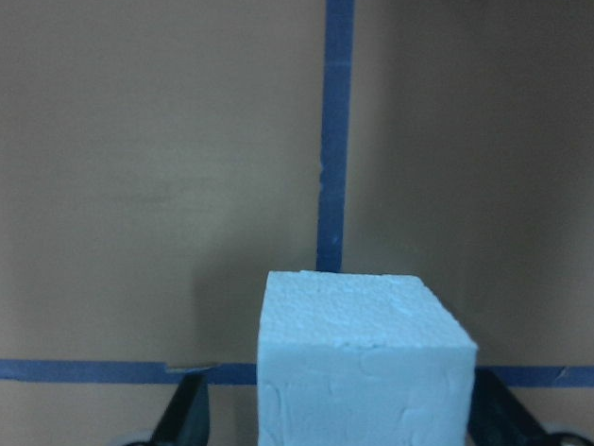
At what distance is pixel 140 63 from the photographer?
15.2cm

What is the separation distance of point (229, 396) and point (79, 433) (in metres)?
0.065

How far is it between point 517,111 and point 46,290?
18.9 centimetres

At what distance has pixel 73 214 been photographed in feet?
0.535

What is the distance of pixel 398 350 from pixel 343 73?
0.095 metres

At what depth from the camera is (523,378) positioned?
0.181m

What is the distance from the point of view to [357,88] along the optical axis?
0.154 meters

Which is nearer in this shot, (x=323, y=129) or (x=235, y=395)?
(x=323, y=129)

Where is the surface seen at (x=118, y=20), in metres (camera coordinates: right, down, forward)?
(-0.060, -0.069, 0.149)

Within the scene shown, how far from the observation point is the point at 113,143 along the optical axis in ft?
0.517

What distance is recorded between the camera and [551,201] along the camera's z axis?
164mm

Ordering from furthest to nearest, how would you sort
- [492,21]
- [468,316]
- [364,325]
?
[468,316]
[492,21]
[364,325]

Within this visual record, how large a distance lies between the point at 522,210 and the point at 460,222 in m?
0.024

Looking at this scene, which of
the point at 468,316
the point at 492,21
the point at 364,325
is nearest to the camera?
the point at 364,325

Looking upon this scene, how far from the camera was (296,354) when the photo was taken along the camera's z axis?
11.8cm

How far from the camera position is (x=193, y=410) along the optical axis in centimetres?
13.2

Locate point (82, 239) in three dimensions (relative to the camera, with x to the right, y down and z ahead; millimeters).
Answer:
(-81, 6, 165)

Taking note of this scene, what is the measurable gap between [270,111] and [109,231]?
7.5 centimetres

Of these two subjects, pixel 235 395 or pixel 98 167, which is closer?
pixel 98 167

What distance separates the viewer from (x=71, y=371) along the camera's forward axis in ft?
0.581

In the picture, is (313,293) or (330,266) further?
(330,266)

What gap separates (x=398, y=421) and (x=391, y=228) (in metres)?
0.070

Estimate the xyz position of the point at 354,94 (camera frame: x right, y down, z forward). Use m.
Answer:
(0.020, -0.045, 0.155)
